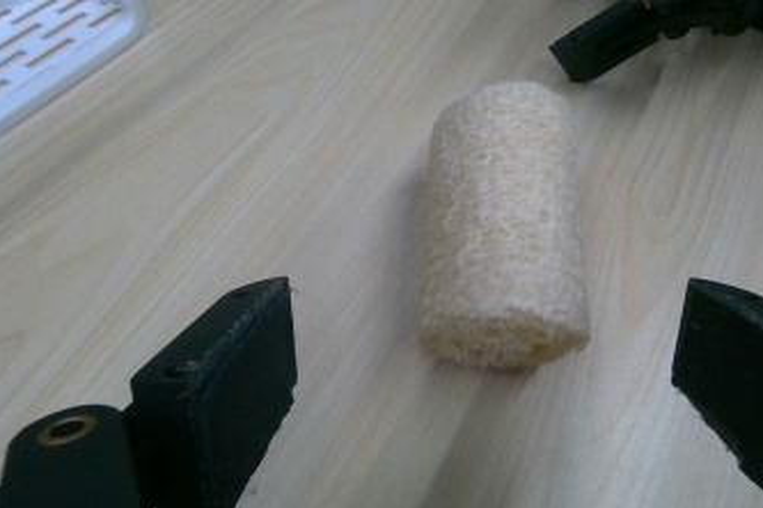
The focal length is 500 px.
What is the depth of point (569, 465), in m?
0.146
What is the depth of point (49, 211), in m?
0.171
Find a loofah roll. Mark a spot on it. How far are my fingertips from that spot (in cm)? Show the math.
Where the fingertips would meet: pixel (484, 307), depth ≈ 11.4 cm
Loofah roll: pixel (505, 225), depth ≈ 12.8 cm
Ahead = object depth - fingertip depth = 12.8 - 11.4 = 1.4 cm
Right of the fingertips ≈ 0.6 cm
Down from the fingertips ≈ -2.0 cm
Distance = sqrt(ahead^2 + right^2 + down^2) = sqrt(1.4^2 + 0.6^2 + (-2.0)^2) = 2.5 cm
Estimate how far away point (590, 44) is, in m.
0.210
